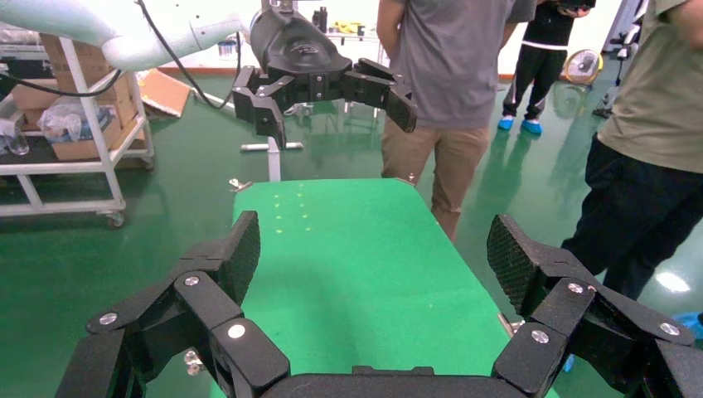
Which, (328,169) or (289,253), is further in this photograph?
(328,169)

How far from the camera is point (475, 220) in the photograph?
7.824 feet

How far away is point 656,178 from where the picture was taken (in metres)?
1.08

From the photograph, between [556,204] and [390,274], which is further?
[556,204]

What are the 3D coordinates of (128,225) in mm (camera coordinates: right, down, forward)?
(-1271, 130, 2029)

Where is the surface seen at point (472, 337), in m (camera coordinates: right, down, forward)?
(0.238, 0.271, 0.724)

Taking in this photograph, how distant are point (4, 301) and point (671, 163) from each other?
2.57 metres

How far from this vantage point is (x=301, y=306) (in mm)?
783

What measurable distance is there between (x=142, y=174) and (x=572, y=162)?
133.96 inches

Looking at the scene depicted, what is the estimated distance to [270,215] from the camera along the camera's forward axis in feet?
3.52

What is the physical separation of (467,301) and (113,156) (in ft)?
6.06

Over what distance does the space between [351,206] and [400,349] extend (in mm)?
506

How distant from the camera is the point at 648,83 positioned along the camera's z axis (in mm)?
1006

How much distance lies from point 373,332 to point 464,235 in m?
1.65

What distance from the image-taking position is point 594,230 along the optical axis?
1.25 meters

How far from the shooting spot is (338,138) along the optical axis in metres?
3.29

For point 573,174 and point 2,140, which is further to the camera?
point 573,174

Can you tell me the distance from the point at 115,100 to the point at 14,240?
3.013ft

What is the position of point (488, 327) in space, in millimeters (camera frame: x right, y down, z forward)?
(280, 258, 748)

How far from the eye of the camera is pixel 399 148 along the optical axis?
1.30 metres

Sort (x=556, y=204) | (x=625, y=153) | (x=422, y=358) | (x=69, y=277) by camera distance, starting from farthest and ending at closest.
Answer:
(x=556, y=204)
(x=69, y=277)
(x=625, y=153)
(x=422, y=358)

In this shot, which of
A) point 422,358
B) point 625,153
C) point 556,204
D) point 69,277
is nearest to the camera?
point 422,358

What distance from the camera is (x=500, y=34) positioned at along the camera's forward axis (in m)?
1.11
